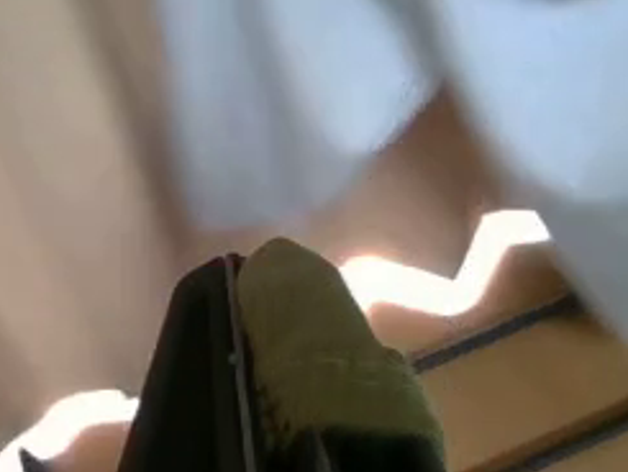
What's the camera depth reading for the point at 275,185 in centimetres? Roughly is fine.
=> 79 cm.
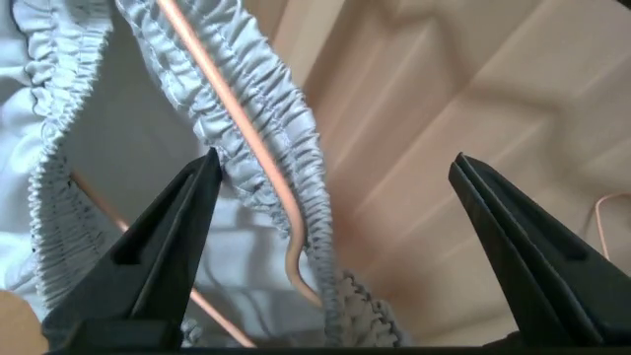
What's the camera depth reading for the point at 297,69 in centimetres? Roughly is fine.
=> 66 cm.
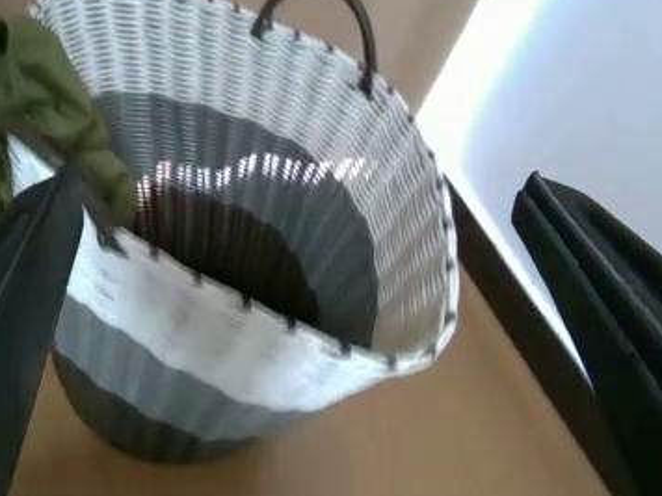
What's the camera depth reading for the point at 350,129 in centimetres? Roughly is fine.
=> 68 cm.
